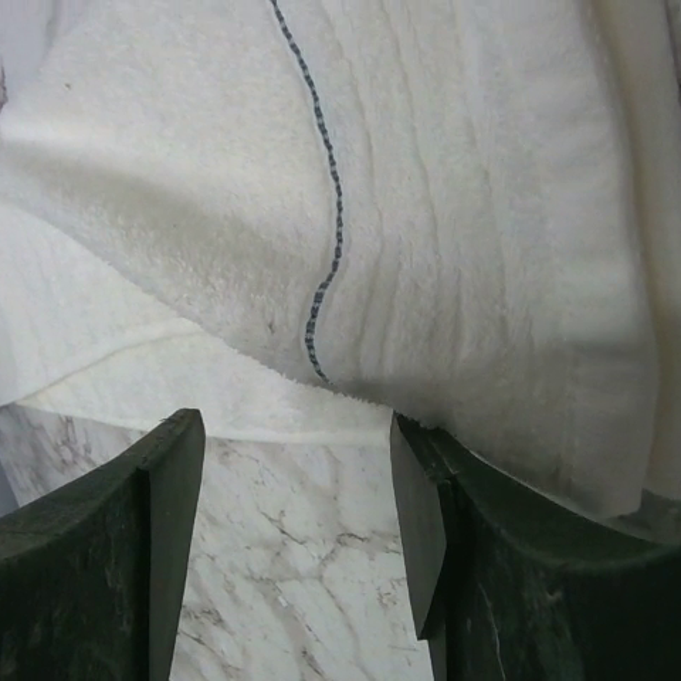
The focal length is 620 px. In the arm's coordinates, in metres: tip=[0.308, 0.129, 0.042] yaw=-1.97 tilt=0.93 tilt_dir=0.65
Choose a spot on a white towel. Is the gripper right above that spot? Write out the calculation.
White towel: at (369, 185)
Spot straight below the gripper: (379, 382)
Offset right in the picture ≈ 0.000 m
Offset up in the picture ≈ 0.053 m
Picture right, in the arm's axes = (cos(yaw), sin(yaw)) = (cos(-1.97), sin(-1.97)) = (-0.389, -0.921)
Picture up, in the arm's axes = (-sin(yaw), cos(yaw)) = (0.921, -0.389)
Move = offset right * picture right + offset up * picture up = 0.000 * (-0.389, -0.921) + 0.053 * (0.921, -0.389) = (0.049, -0.021) m
New position = tip + move = (0.308, 0.129) + (0.049, -0.021) = (0.357, 0.108) m
Length of the move = sqrt(0.049^2 + (-0.021)^2) = 0.053 m
Lined up (within 0.02 m)? 0.053 >= 0.02, so no
